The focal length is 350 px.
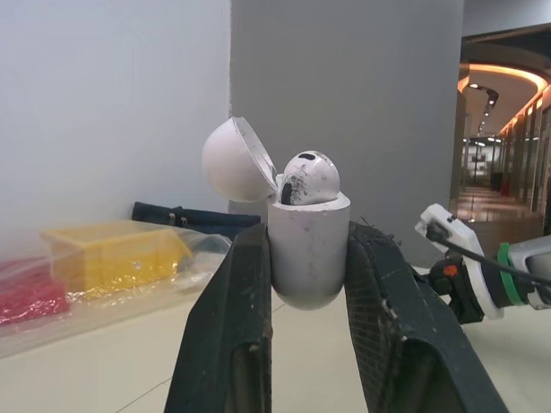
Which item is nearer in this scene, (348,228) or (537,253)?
(348,228)

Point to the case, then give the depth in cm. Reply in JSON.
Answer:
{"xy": [307, 244], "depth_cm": 8.0}

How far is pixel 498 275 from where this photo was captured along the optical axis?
0.298 metres

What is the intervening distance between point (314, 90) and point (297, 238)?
85.1 centimetres

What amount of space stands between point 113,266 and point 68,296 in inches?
2.87

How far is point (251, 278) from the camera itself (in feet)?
0.227

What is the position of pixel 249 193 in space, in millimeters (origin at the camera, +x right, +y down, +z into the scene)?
(-6, -3, 87)

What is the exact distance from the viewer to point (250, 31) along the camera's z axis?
2.900 ft

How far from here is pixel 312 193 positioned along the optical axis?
82mm

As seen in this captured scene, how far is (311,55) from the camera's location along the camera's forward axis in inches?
33.55

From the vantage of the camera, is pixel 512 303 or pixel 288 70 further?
pixel 288 70

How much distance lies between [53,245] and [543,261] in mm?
574

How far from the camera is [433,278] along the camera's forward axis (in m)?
0.337

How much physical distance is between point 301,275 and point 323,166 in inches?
1.04

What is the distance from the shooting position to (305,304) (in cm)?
8.5

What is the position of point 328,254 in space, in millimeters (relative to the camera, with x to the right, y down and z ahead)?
(12, 11, 81)

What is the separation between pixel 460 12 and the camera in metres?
0.795

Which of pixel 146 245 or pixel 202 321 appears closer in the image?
pixel 202 321
